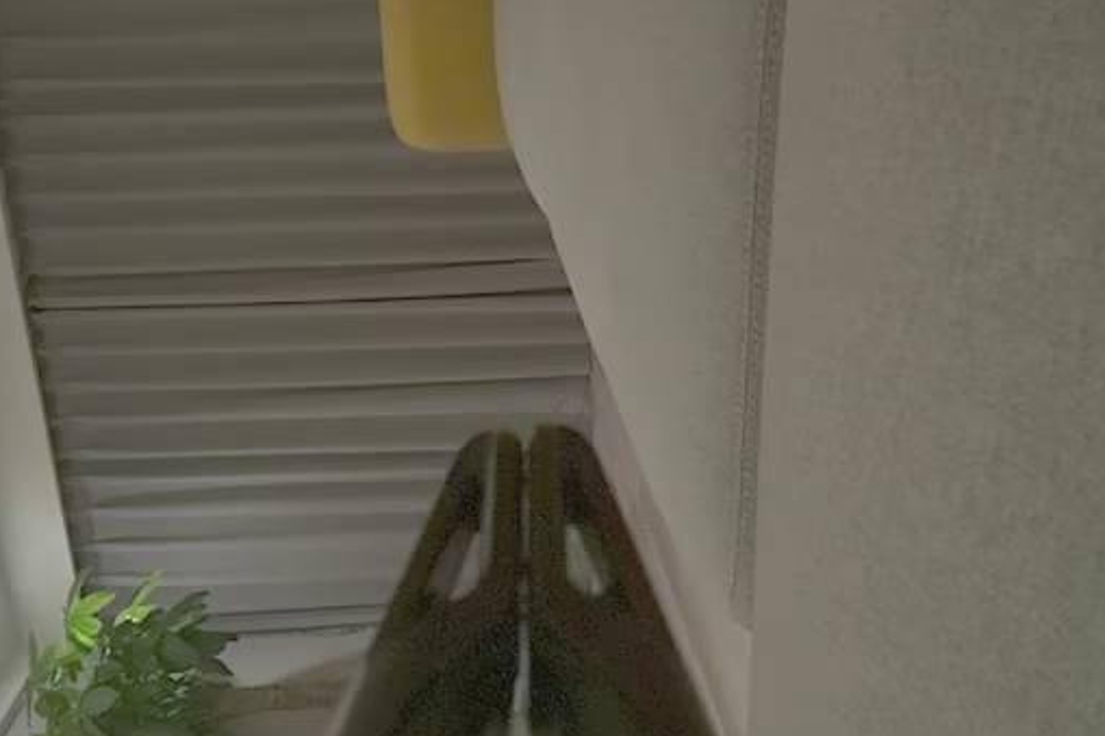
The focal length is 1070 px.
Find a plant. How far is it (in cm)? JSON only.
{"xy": [133, 678], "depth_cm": 336.8}
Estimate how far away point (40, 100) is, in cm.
355.6
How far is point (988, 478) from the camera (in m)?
0.217
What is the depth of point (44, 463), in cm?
392.8
